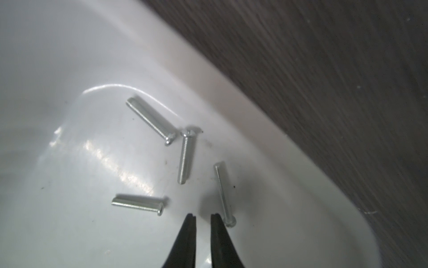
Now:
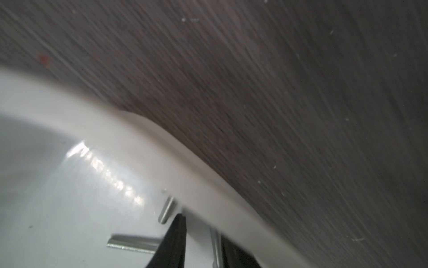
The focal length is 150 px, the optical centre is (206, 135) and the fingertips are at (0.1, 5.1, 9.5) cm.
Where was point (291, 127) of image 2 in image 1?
[302, 94]
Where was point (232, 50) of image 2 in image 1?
[244, 16]
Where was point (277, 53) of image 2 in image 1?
[288, 19]
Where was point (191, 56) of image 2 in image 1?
[204, 23]
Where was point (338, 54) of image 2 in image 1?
[350, 20]
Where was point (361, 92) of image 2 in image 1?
[372, 59]
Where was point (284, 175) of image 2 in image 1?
[295, 143]
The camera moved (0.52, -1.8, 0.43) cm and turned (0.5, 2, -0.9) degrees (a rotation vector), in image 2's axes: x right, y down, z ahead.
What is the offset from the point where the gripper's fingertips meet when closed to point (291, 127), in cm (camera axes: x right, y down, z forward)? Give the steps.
Match in image 1: (302, 94)
Lens distortion: small, but non-square pixels can throw off triangulation
Depth: about 9.6 cm
Right of the camera = (x - centre x) * depth / focal length = (291 - 206) * 9.6 / 150 = 5.4 cm
Down from the camera = (y - centre y) * depth / focal length = (127 - 135) * 9.6 / 150 = -0.5 cm
Offset = (right, down, depth) - fingertips = (5.4, -0.5, 9.6) - (0.1, 5.1, 9.5) = (5.3, -5.6, 0.1) cm
Between the fingers? no
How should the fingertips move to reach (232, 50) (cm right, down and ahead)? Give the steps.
Match in image 1: (244, 16)
Lens distortion: small, but non-square pixels can throw off triangulation
Depth: about 8.1 cm
Right of the camera: about 1.4 cm
Down from the camera: about -4.3 cm
Offset = (right, down, depth) - fingertips = (1.4, -4.3, 8.1) - (0.1, 5.1, 9.5) = (1.3, -9.4, -1.4) cm
Between the fingers? no
